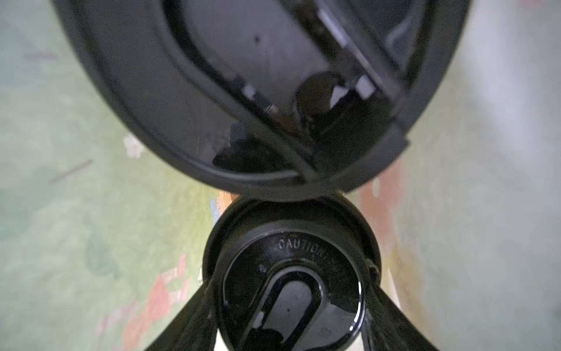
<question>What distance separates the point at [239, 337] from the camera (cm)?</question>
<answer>Somewhere near 8.1 centimeters.</answer>
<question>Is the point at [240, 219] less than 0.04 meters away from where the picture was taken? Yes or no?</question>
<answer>No</answer>
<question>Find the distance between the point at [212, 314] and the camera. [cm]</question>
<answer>7.4 centimeters or so.</answer>
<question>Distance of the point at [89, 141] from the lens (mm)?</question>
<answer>About 216 millimeters.</answer>
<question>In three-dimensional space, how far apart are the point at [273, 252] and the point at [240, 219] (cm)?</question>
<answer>Straight line: 2.1 centimeters.</answer>
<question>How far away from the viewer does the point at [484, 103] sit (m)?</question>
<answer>I'd say 0.195 meters.</answer>
